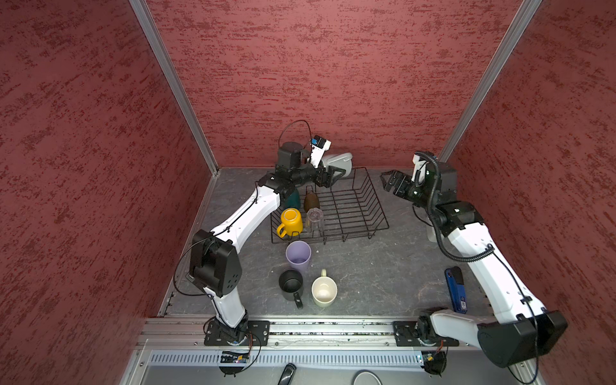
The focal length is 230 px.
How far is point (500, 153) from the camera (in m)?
0.86
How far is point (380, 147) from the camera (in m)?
1.17
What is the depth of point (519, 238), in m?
0.77
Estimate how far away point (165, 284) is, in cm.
87.8
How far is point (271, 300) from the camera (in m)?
0.82
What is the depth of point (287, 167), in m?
0.63
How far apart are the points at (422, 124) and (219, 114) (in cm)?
91.3
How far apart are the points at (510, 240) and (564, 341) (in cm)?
29.4
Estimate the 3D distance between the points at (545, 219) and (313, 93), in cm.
87.9
